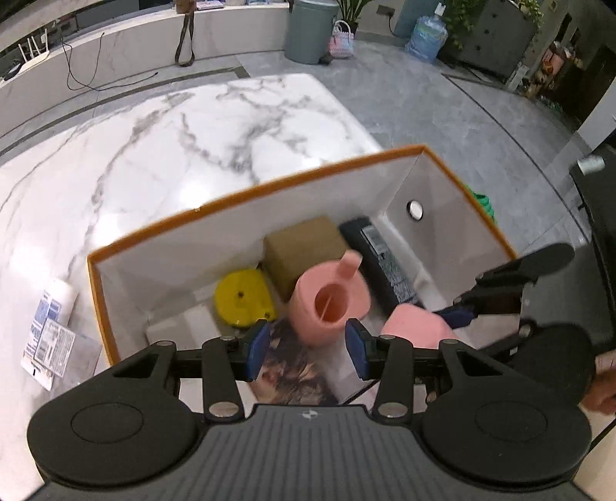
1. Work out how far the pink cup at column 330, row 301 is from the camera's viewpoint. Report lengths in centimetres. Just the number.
22.0
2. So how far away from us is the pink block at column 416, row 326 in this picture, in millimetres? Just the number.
184
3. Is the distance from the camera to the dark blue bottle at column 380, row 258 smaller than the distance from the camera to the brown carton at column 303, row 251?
no
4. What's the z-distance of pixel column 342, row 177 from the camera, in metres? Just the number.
0.226
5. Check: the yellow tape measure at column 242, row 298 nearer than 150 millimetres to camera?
no
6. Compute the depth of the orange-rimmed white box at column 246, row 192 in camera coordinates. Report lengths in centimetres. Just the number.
18.2
